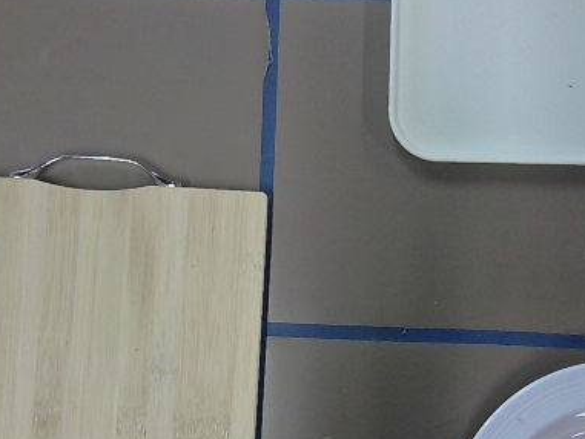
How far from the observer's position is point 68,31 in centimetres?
51.2

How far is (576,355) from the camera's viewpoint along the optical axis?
49.1cm

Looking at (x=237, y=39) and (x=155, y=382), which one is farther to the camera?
(x=237, y=39)

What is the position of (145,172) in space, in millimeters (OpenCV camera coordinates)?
(-103, -32, 501)

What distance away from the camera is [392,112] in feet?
1.633

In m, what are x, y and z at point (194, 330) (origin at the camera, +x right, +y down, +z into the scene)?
(-0.067, 0.076, 0.480)

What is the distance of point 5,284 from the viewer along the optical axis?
48.4 cm

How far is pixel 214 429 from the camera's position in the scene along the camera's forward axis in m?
0.475

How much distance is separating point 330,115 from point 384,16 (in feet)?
0.263

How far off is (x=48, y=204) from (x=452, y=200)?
0.278 m

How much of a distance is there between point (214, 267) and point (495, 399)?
0.708 ft

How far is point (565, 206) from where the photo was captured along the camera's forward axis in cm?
49.8

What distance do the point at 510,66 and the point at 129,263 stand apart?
0.297 meters

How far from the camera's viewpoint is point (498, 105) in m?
0.501

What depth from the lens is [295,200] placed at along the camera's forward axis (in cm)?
50.0

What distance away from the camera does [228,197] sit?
1.602ft

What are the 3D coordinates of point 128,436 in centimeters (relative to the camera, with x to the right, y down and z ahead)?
(-11.1, 14.7, 47.5)

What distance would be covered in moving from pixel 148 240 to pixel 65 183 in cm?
7.3

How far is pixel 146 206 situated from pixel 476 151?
0.231 metres
